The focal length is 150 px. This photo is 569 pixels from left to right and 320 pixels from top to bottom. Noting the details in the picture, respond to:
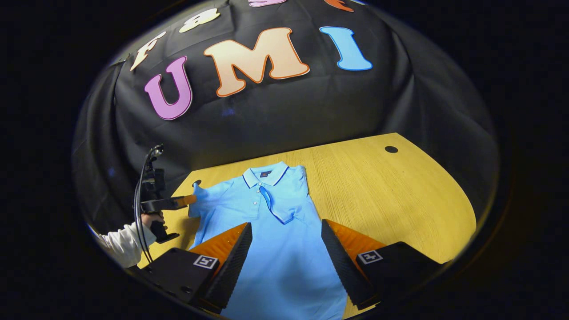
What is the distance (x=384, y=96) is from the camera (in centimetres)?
44.5

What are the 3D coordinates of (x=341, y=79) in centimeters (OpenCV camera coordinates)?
(21.3, -35.9, 41.9)

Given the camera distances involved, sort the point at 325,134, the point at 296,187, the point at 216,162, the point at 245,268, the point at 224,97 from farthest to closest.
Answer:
1. the point at 216,162
2. the point at 325,134
3. the point at 224,97
4. the point at 296,187
5. the point at 245,268

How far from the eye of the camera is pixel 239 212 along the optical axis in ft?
1.142

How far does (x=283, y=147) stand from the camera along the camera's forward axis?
23.09 inches

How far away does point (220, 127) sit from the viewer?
20.09 inches

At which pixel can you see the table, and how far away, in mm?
(391, 195), 277 mm

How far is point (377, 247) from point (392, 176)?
1.145ft

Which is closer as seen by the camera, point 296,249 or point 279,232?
point 296,249

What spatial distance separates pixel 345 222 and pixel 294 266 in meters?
0.149

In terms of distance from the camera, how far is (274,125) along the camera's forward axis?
1.716ft

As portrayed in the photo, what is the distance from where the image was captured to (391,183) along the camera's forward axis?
1.006 ft

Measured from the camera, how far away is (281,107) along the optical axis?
1.583ft

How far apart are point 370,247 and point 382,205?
0.830 ft

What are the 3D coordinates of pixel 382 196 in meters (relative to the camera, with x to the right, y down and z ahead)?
(0.242, 0.092, 0.286)

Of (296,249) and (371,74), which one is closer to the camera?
(296,249)

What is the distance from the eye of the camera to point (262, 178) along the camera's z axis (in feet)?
1.545

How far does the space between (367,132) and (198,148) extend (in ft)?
2.542
